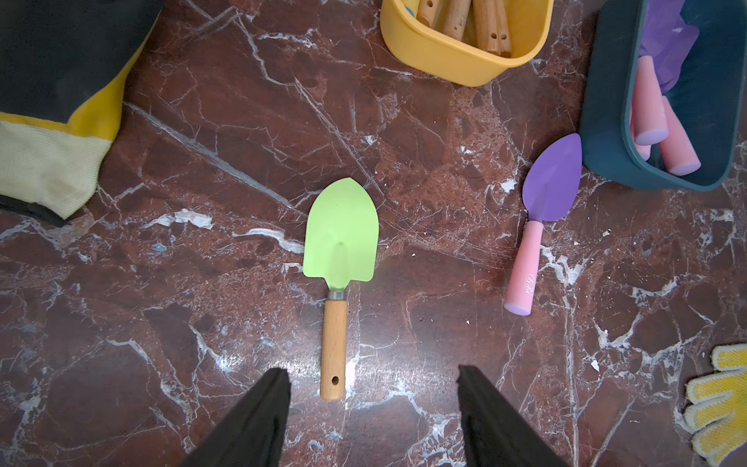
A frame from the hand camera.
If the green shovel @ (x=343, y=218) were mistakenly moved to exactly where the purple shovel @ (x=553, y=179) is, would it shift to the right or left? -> right
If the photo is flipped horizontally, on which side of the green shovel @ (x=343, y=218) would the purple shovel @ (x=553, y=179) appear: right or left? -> left
